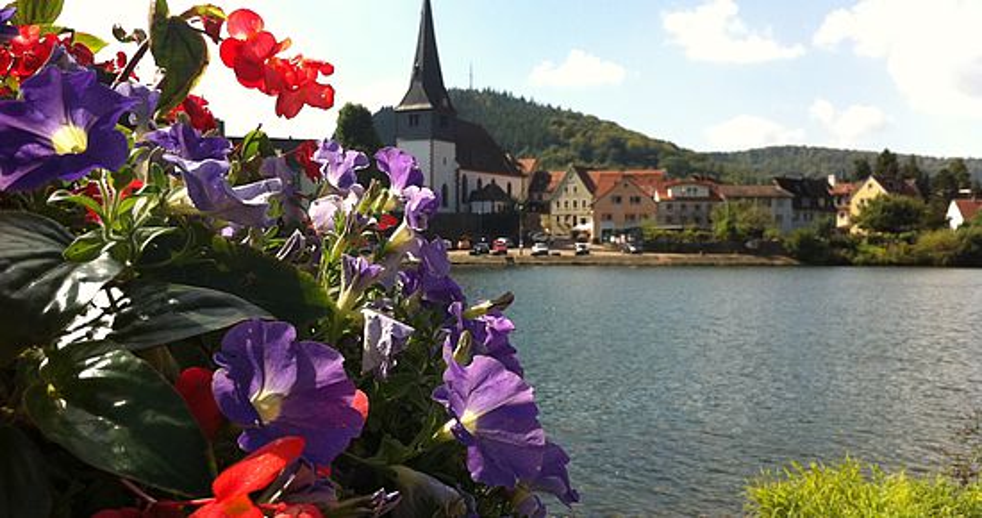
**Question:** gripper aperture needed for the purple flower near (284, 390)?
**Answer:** 70 mm

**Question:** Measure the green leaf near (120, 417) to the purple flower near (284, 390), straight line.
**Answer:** 72 mm

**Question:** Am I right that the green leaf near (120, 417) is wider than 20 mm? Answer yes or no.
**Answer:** yes

